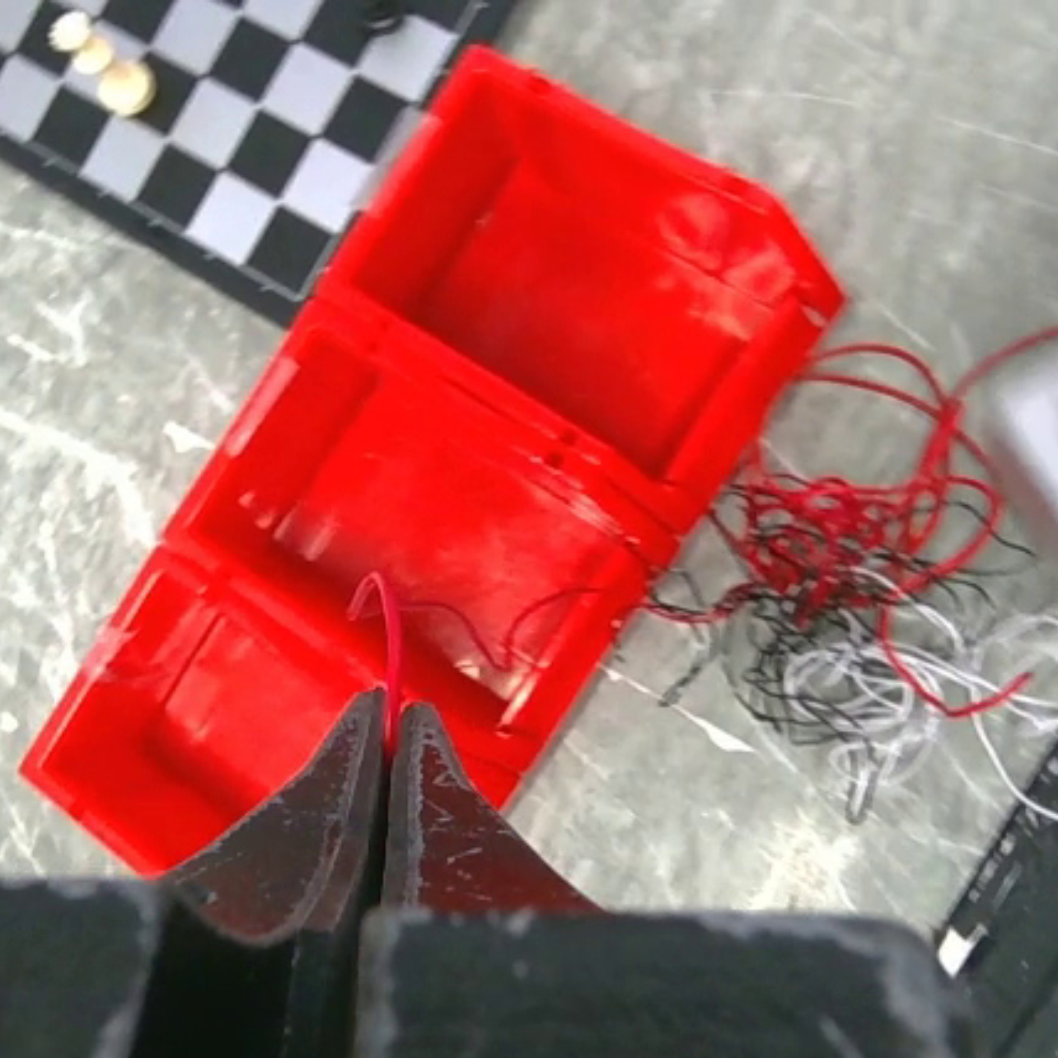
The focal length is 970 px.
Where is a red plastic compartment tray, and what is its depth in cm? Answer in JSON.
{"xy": [554, 332], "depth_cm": 45.1}
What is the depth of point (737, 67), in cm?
43.8
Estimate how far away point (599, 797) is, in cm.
43.9
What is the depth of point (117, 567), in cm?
49.9
